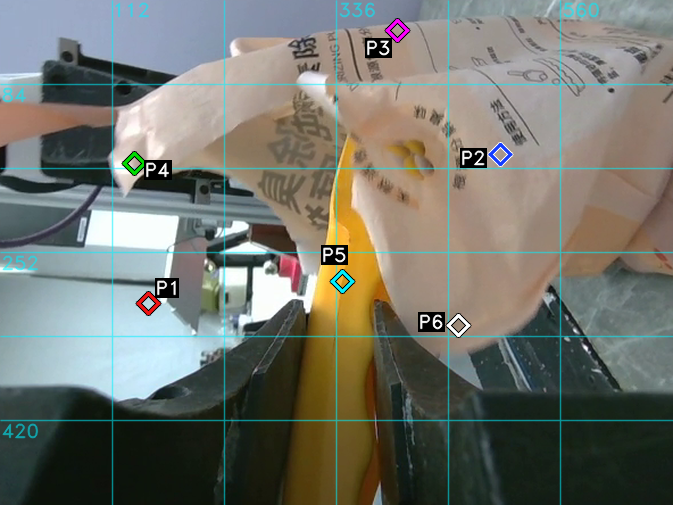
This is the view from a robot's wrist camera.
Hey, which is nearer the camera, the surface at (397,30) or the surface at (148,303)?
surface at (397,30)
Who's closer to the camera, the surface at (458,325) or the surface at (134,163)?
surface at (458,325)
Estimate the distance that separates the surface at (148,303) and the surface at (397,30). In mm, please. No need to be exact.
3198
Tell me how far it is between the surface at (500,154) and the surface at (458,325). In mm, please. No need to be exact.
53
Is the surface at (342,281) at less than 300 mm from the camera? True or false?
true
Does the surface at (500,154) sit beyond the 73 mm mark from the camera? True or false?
true
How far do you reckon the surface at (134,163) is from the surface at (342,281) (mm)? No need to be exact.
83
